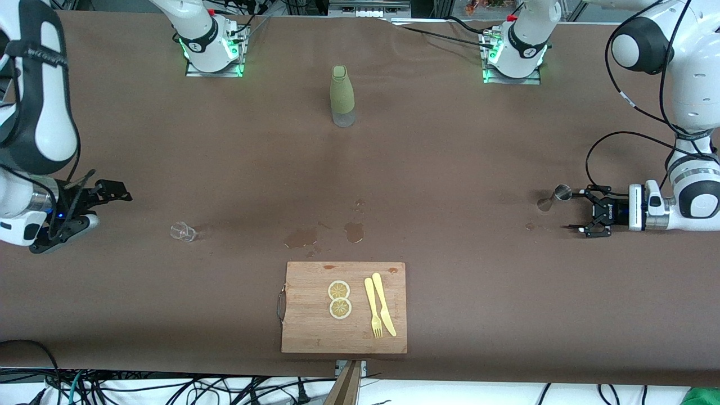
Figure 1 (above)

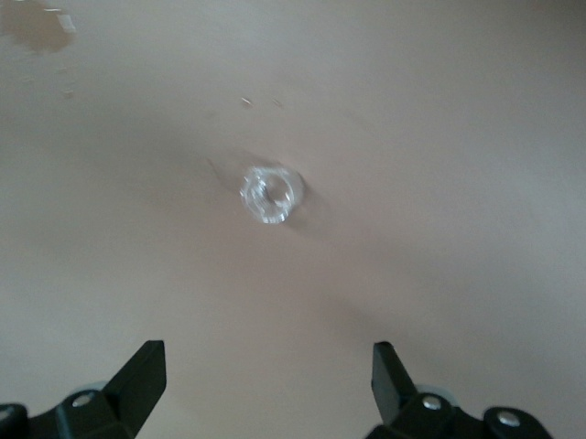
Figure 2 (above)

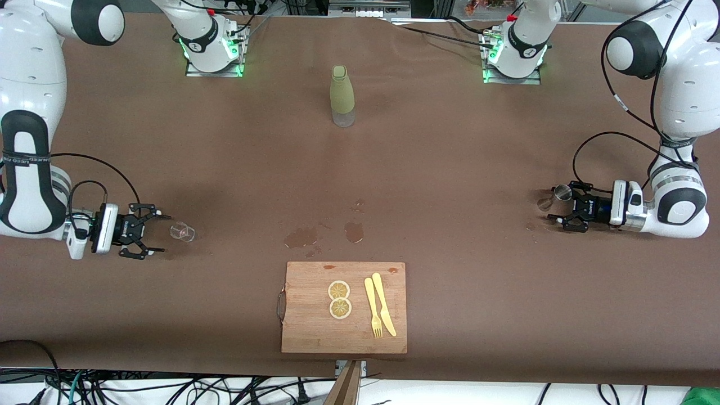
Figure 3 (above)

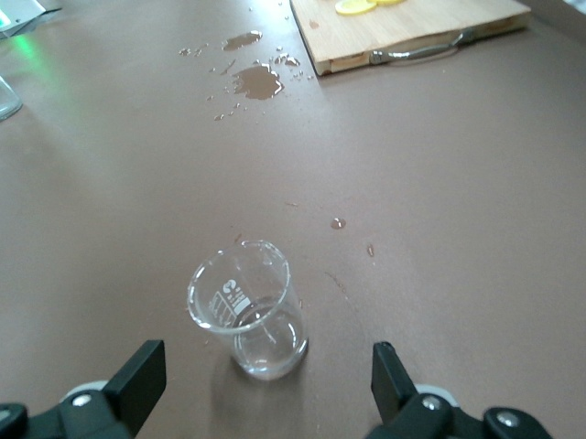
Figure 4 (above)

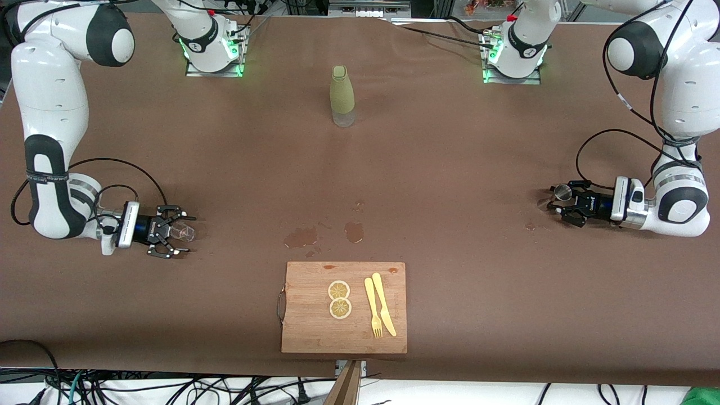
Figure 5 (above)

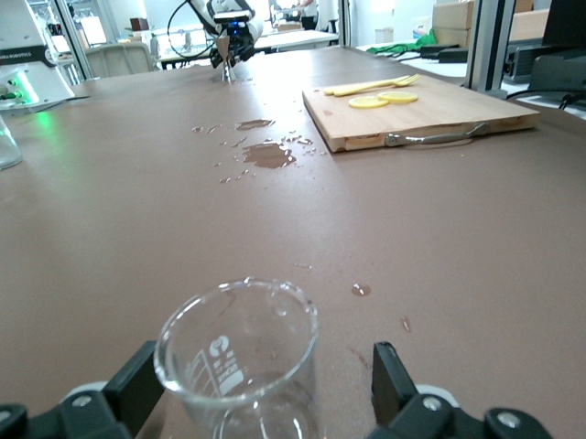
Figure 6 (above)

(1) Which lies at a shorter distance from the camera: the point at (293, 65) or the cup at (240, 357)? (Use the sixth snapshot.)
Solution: The cup at (240, 357)
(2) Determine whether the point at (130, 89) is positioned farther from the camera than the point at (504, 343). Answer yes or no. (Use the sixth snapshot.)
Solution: Yes
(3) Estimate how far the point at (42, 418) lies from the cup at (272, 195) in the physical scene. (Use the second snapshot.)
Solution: 29.1 centimetres
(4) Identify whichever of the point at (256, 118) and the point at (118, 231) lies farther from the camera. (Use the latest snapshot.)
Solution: The point at (256, 118)
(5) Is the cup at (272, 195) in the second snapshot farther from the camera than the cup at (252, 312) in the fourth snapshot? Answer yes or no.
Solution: Yes
